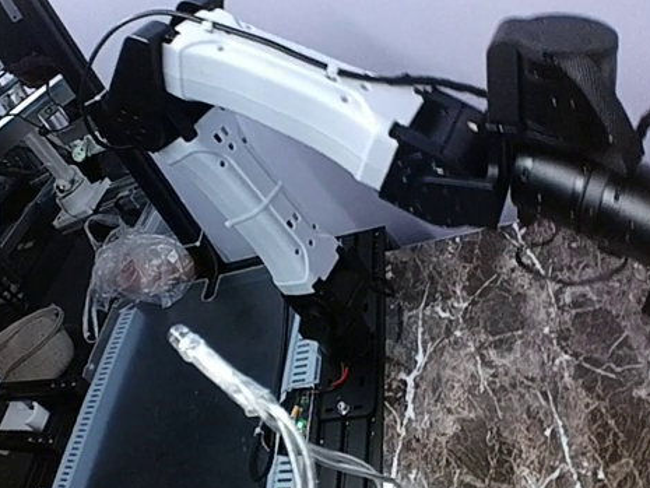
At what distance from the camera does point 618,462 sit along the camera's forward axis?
36.0 centimetres

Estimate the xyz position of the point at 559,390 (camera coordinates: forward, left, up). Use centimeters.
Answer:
(44.0, -24.5, -14.8)

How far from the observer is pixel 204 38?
1.006 feet

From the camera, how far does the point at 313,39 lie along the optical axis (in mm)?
536

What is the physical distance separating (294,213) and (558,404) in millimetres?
329

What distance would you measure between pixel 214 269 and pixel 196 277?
40mm

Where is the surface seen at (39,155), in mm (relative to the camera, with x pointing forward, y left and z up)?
(1087, 740, 240)

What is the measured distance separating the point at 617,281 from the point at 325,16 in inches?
18.20

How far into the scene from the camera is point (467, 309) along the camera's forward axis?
0.562m

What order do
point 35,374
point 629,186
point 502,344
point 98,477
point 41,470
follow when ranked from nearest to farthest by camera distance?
point 629,186 < point 502,344 < point 98,477 < point 41,470 < point 35,374

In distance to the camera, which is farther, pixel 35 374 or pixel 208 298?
pixel 35 374

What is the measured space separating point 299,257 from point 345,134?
18.1 cm

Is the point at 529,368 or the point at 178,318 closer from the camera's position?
the point at 529,368

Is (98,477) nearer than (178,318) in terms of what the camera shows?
Yes

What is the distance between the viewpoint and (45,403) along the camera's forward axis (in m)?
0.713

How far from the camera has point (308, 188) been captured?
69.9cm

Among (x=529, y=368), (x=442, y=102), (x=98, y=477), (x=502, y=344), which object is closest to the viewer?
(x=442, y=102)

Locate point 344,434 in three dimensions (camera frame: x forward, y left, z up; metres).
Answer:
(0.503, -0.023, -0.210)

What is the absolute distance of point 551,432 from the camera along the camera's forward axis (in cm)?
41.2

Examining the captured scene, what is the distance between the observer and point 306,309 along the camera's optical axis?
1.590ft

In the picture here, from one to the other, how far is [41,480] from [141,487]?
22.0cm

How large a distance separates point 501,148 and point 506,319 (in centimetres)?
32.2

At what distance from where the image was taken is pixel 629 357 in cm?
43.0
